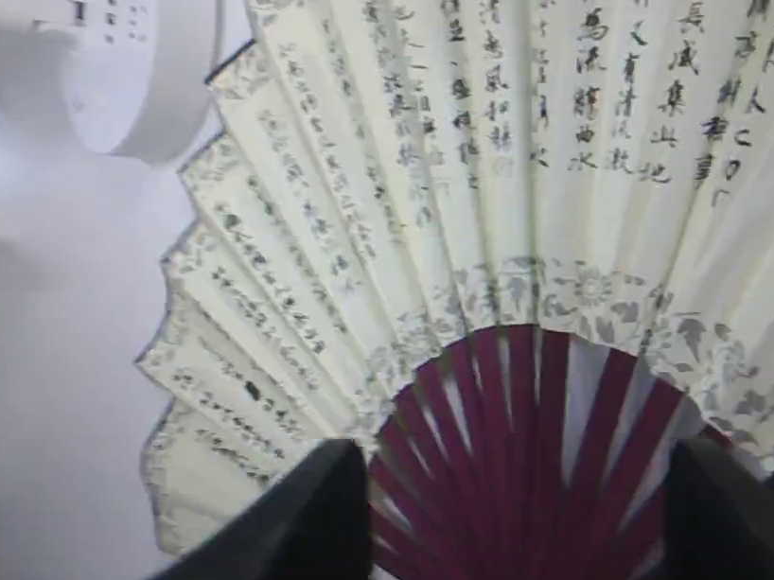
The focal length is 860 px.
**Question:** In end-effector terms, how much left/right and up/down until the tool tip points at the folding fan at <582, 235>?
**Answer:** right 0.8 inches, up 0.2 inches

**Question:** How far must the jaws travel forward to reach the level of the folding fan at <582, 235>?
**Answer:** 4.8 inches

